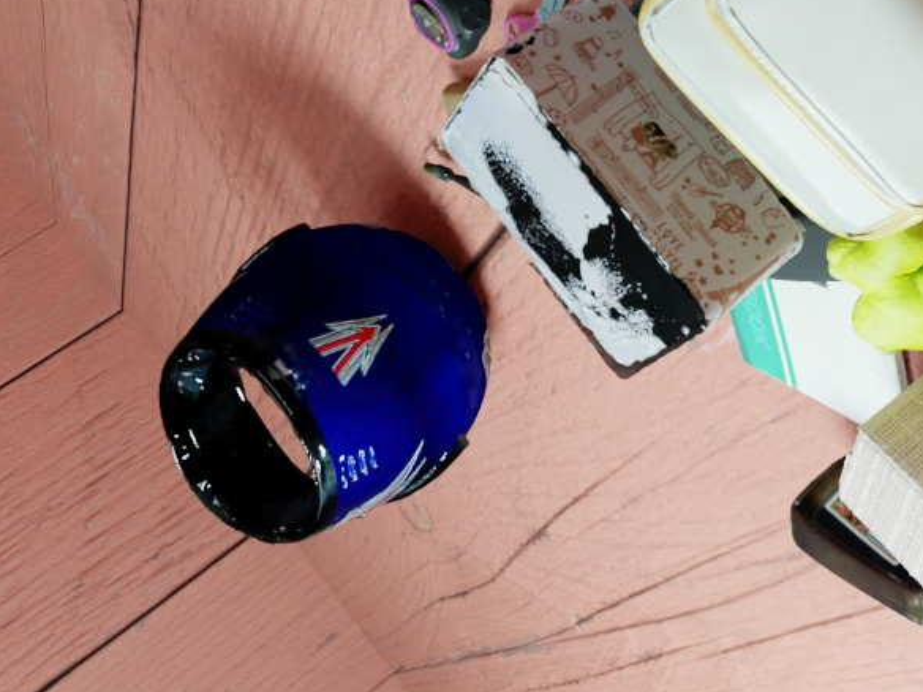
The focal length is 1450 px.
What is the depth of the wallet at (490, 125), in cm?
102.3
